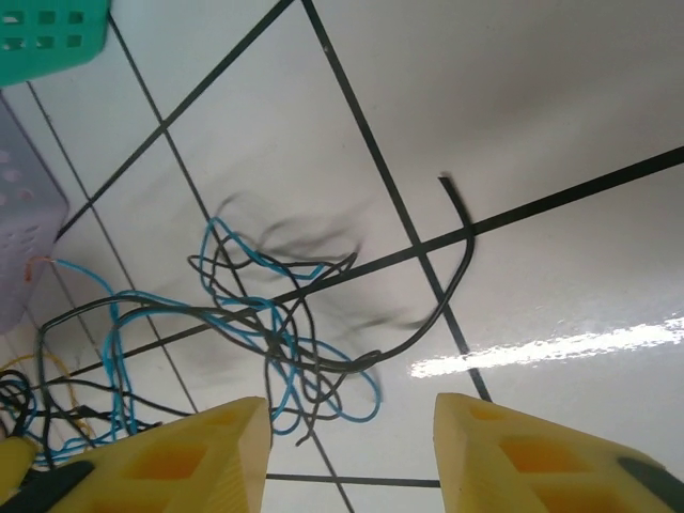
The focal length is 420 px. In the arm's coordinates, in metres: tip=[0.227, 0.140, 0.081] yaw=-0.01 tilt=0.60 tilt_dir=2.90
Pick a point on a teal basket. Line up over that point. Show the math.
Teal basket: at (48, 36)
Where the gripper would land: (461, 300)
Error right in the image ≈ -0.172 m
Error up in the image ≈ 0.098 m
Image right, in the arm's axes = (cos(yaw), sin(yaw)) = (cos(-0.01), sin(-0.01)) = (1.000, -0.010)
Image up, in the arm's axes = (-sin(yaw), cos(yaw)) = (0.010, 1.000)
Move = error right × image right + error up × image up = -0.172 × (1.000, -0.010) + 0.098 × (0.010, 1.000) = (-0.171, 0.100) m
Goal = tip + move = (0.227, 0.140) + (-0.171, 0.100) = (0.056, 0.240) m
Length of the move = √((-0.171)² + 0.100²) = 0.198 m
Lined up already (within 0.02 m)? 0.198 ≥ 0.02, so no
